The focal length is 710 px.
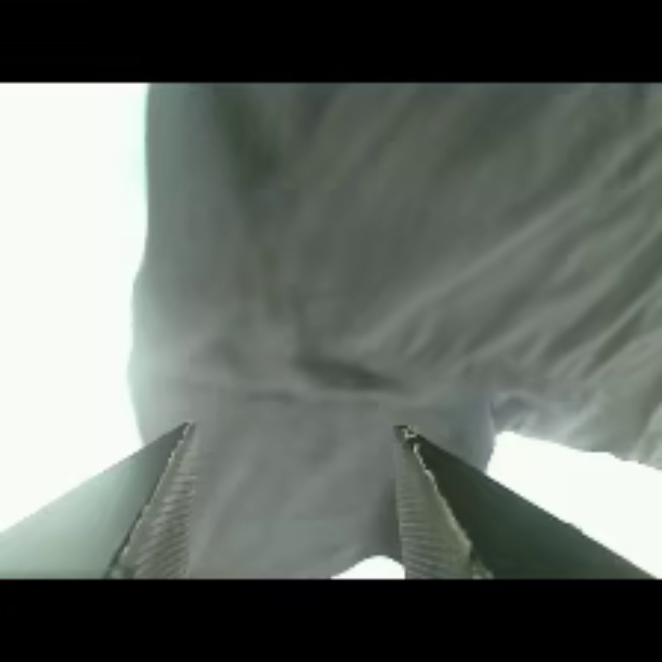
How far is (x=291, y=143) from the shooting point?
198 millimetres

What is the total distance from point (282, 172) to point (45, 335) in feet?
0.263

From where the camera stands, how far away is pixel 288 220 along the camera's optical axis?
21.5cm

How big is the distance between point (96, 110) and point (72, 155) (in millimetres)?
12

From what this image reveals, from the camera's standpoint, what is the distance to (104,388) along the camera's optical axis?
21.7cm

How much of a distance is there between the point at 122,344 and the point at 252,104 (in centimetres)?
7.9

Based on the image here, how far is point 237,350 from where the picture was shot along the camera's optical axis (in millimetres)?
236

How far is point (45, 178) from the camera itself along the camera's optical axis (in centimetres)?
17.0

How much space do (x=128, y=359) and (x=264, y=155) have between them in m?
0.073

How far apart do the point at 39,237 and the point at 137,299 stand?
3.4cm

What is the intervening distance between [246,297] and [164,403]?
0.149 ft

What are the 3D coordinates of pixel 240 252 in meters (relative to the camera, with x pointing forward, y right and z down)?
(0.213, -0.020, -0.027)

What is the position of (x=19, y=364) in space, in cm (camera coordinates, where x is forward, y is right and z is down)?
(19.7, -8.0, 0.6)

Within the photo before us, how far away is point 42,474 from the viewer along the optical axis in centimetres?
22.6

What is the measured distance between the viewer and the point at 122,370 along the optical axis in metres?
0.217

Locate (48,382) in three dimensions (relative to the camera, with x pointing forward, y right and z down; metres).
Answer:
(0.206, -0.075, 0.012)

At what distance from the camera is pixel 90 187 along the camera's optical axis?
177mm

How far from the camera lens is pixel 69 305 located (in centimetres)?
19.4
